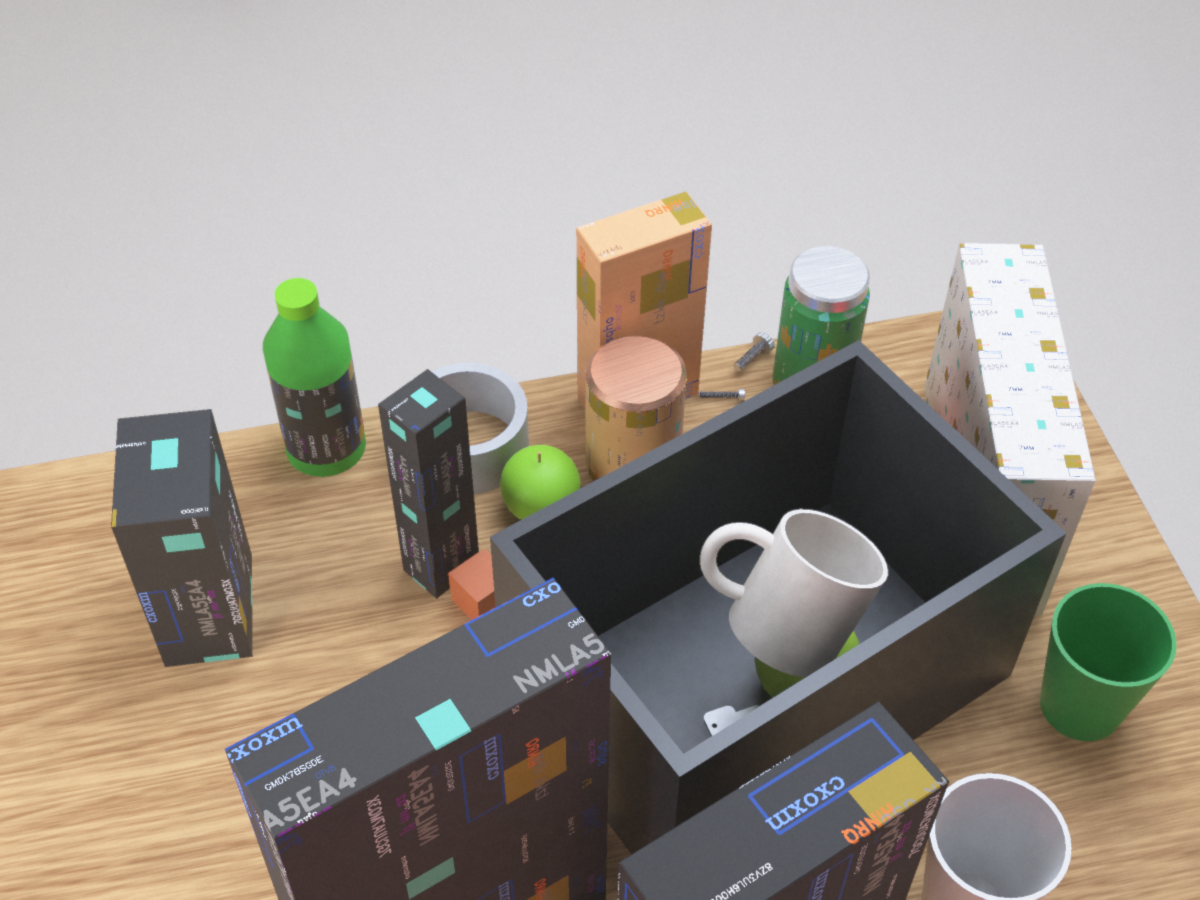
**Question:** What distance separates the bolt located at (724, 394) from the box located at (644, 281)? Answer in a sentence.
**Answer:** The direct distance between the bolt located at (724, 394) and the box located at (644, 281) works out to 163 mm.

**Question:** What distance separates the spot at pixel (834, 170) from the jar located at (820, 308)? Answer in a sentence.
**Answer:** The direct distance between the spot at pixel (834, 170) and the jar located at (820, 308) works out to 1339 mm.

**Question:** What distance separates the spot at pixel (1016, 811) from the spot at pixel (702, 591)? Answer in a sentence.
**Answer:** The direct distance between the spot at pixel (1016, 811) and the spot at pixel (702, 591) works out to 292 mm.

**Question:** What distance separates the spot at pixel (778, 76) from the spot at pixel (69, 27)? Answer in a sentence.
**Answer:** The direct distance between the spot at pixel (778, 76) and the spot at pixel (69, 27) works out to 1193 mm.

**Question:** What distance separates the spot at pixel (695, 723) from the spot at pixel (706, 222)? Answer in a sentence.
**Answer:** The direct distance between the spot at pixel (695, 723) and the spot at pixel (706, 222) works out to 356 mm.

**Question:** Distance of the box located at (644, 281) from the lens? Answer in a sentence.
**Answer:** Measured from the camera, the box located at (644, 281) is 1166 mm away.

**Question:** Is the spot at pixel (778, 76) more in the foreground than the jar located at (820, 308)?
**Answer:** nope

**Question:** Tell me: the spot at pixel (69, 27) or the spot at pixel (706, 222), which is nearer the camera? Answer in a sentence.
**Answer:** Of the two, the spot at pixel (69, 27) and the spot at pixel (706, 222), the one nearest the camera is the spot at pixel (706, 222).

